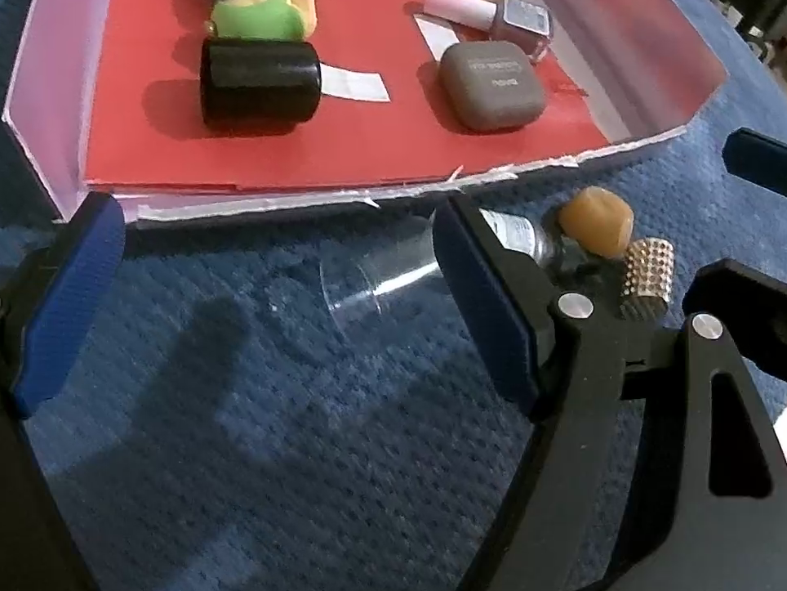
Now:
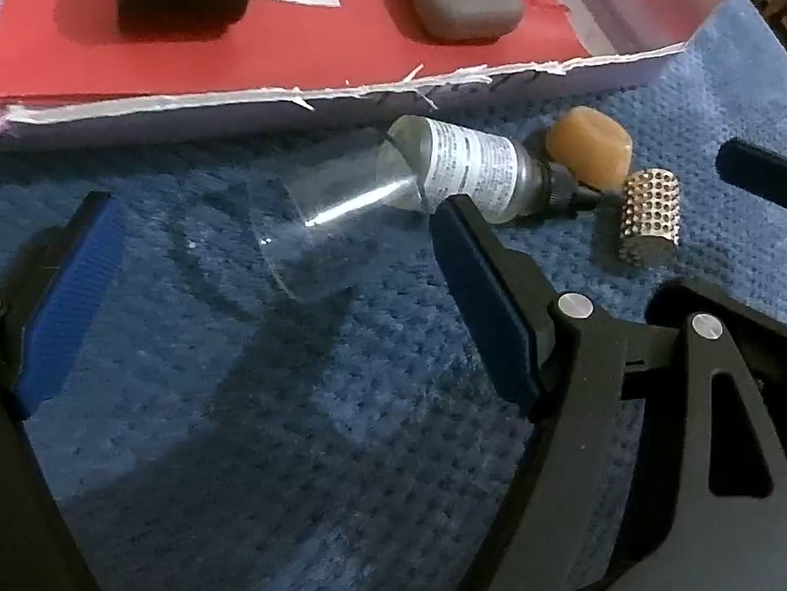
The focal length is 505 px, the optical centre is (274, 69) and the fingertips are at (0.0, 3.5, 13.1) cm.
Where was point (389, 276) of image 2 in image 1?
[430, 331]
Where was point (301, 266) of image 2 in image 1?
[361, 325]
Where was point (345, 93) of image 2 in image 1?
[403, 193]
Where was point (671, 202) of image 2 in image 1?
[665, 266]
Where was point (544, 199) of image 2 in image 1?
[555, 267]
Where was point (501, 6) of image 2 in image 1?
[527, 99]
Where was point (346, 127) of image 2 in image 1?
[397, 211]
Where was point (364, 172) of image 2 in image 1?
[412, 252]
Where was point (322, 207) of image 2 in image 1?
[379, 279]
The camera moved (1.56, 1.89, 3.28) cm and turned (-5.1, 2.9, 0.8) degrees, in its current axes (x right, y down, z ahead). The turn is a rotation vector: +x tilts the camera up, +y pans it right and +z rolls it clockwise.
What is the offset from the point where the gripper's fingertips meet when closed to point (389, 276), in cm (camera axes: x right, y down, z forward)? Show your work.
Match in image 1: (430, 331)
Lens distortion: too large to triangulate
Estimated depth: about 13.5 cm
Right of the camera: about 3.3 cm
Down from the camera: about 6.0 cm
Offset = (right, down, depth) - fingertips = (3.3, 6.0, 13.5) - (0.0, 3.5, 13.1) = (3.3, 2.5, 0.4) cm
If I closed now, would that point be between the fingertips? no
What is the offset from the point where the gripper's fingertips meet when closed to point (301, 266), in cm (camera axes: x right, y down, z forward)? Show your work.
Match in image 1: (361, 325)
Lens distortion: too large to triangulate
Estimated depth: about 12.1 cm
Right of the camera: about 0.7 cm
Down from the camera: about 5.0 cm
Offset = (right, down, depth) - fingertips = (0.7, 5.0, 12.1) - (0.0, 3.5, 13.1) = (0.7, 1.5, -1.0) cm
If I closed now, would that point be between the fingertips? maybe
